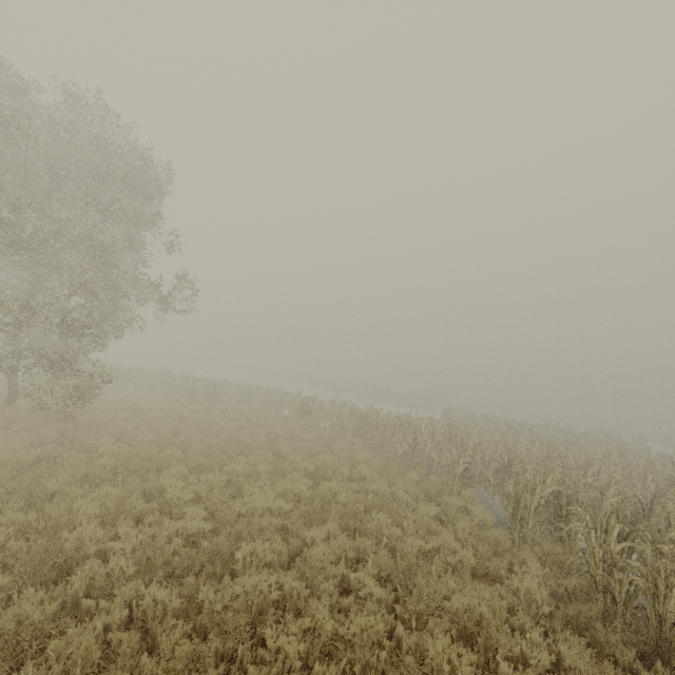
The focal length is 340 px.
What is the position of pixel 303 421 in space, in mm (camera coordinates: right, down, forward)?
(-1953, 4779, 19234)

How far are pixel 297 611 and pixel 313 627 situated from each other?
0.62 metres

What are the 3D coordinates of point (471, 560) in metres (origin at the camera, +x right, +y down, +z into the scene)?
(2.54, 4.22, 6.39)

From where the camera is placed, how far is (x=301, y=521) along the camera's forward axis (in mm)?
7512

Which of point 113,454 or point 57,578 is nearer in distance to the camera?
point 57,578

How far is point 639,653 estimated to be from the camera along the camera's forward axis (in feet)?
16.0

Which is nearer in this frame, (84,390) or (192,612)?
(192,612)

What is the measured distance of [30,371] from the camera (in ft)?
37.0

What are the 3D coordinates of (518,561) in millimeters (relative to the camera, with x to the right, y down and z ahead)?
(3886, 4814, 7250)

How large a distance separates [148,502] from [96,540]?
256 cm

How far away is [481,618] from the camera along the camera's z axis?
4.93m

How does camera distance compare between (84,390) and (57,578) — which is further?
(84,390)

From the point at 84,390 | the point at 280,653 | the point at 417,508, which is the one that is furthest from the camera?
the point at 84,390

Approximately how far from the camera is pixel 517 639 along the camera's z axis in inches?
189

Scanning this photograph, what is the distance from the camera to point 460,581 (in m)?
6.21

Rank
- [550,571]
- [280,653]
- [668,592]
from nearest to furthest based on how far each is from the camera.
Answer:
[280,653] → [668,592] → [550,571]

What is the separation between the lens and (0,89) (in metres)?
11.0

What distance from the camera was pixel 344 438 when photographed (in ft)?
58.7

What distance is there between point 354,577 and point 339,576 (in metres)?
0.42

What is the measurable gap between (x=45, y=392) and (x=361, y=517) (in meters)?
11.1

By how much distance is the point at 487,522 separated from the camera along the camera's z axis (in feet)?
28.6
